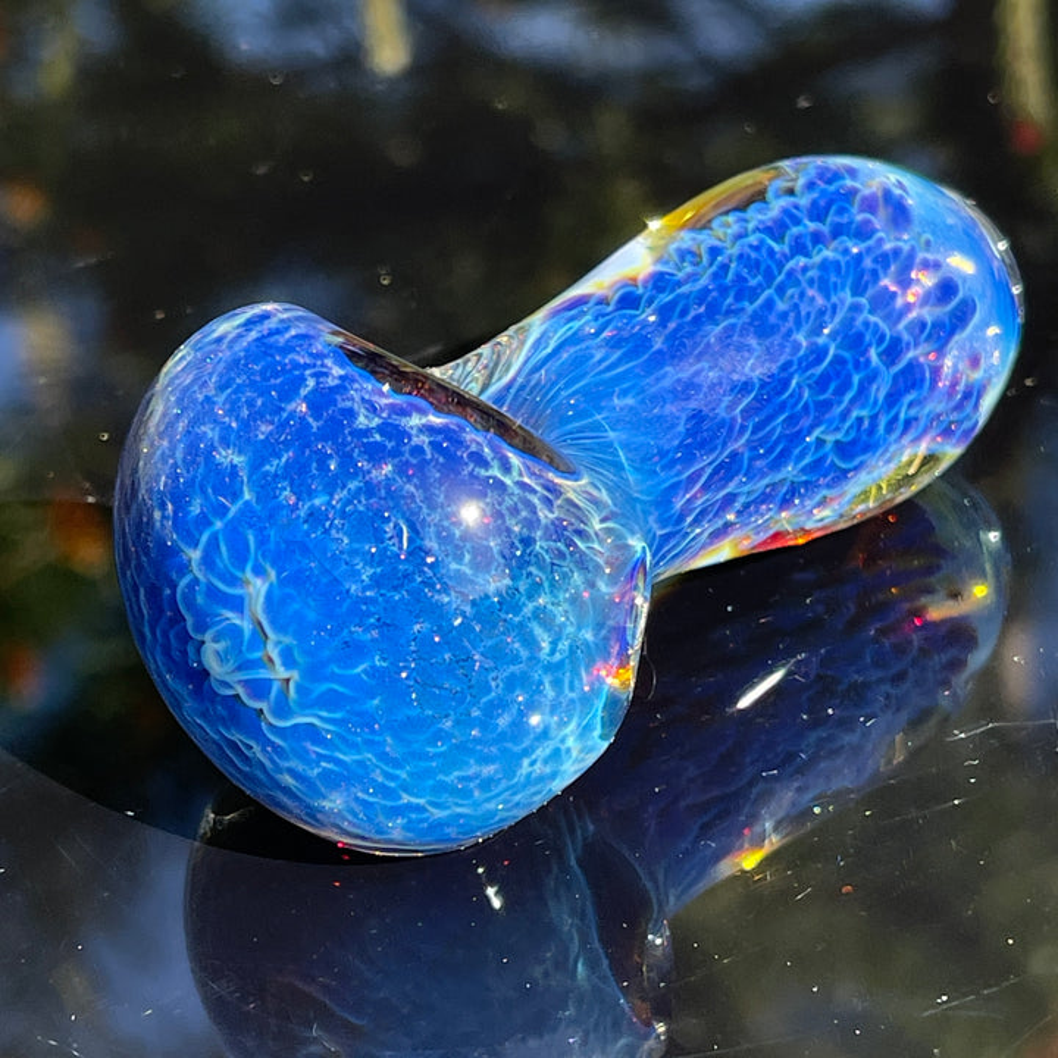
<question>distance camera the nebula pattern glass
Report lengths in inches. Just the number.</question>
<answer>8.0</answer>
